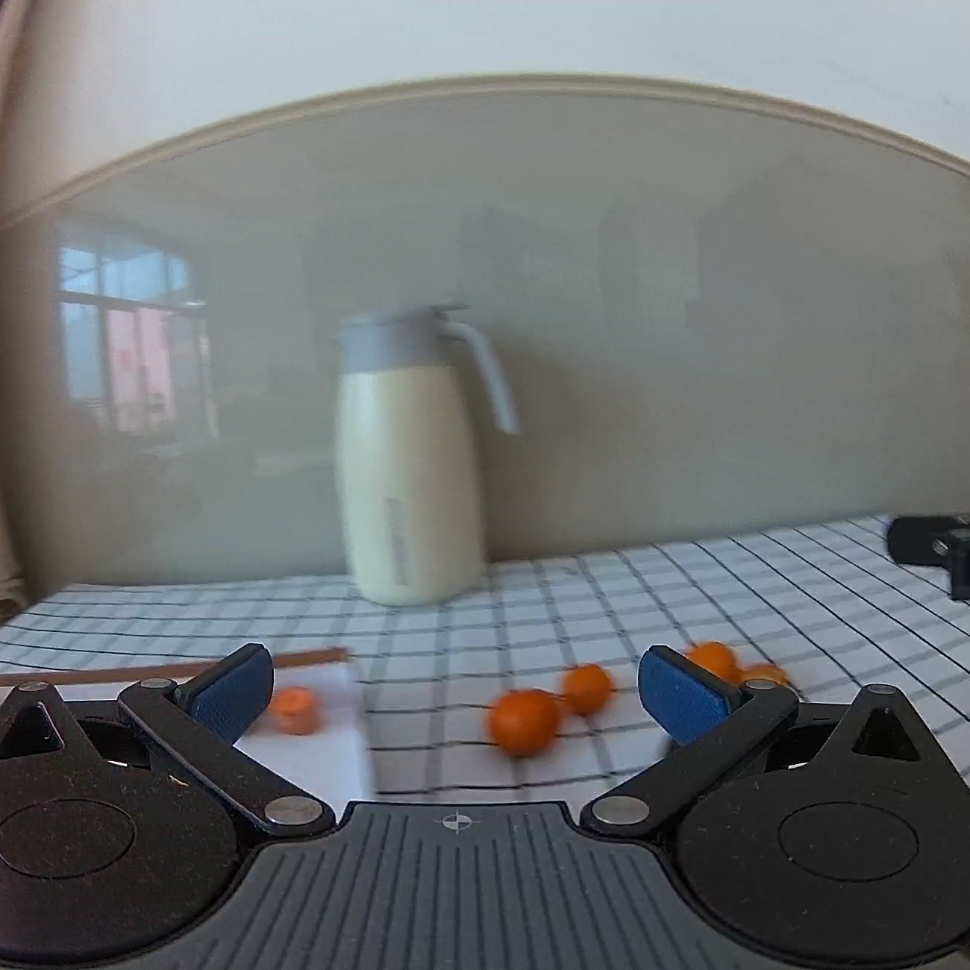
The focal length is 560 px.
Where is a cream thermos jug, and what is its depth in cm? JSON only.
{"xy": [410, 463], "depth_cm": 48.8}
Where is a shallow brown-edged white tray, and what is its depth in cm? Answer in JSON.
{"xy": [324, 747], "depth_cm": 31.0}
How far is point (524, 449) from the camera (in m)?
0.607
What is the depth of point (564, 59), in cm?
50.9
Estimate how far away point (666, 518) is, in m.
0.623
